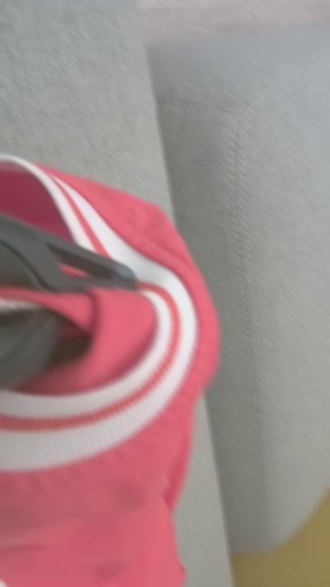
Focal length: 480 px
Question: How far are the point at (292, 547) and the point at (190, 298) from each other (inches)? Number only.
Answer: 25.4

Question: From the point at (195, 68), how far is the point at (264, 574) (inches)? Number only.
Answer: 23.5

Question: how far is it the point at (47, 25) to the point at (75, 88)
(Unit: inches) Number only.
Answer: 0.9

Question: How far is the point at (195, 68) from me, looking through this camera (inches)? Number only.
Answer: 15.1

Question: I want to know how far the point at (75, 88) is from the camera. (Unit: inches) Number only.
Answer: 7.2

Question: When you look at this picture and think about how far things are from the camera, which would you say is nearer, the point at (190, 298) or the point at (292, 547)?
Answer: point at (190, 298)

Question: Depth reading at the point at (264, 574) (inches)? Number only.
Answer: 23.9

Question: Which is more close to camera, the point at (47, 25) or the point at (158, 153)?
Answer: point at (47, 25)

